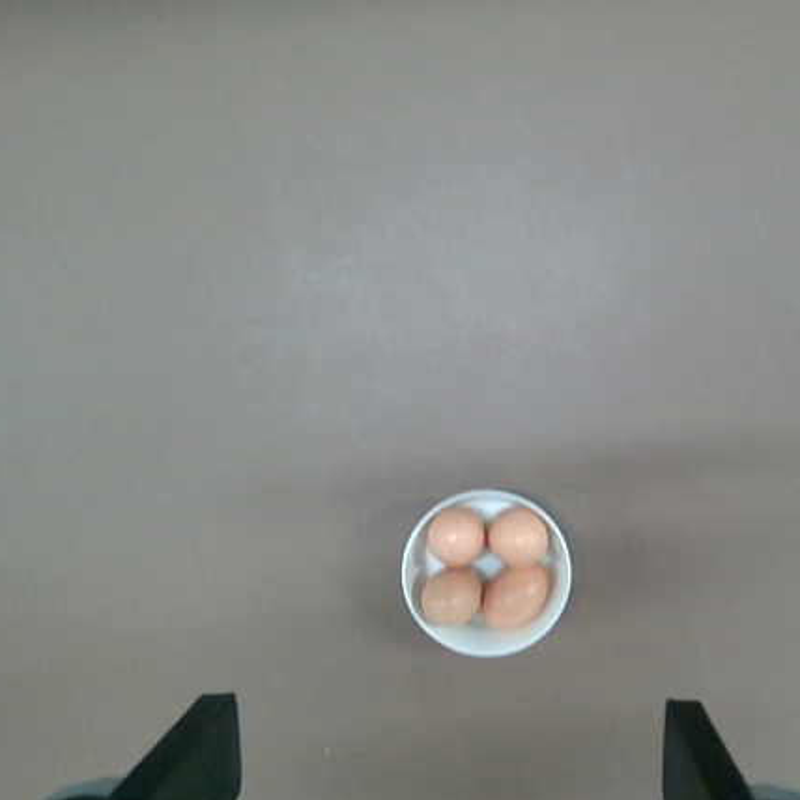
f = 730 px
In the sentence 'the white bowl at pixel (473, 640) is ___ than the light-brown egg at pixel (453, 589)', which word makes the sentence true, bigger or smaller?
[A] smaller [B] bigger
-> B
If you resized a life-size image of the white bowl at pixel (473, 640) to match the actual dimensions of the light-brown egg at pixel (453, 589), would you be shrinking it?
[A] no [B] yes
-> B
